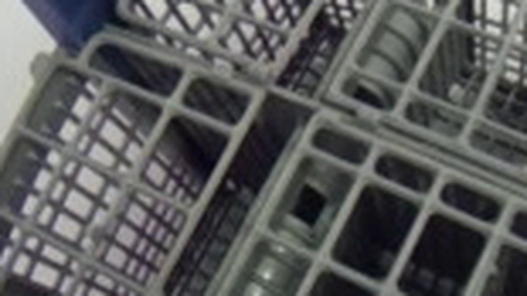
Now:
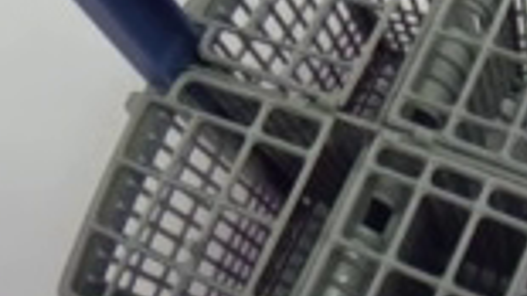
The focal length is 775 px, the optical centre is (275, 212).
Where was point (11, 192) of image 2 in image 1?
out of view
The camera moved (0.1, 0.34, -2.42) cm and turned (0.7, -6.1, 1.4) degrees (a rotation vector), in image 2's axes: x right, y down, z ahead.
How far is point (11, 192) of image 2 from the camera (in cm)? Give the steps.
In image 1: out of view, so can't triangulate
Depth ~ 37.6 cm
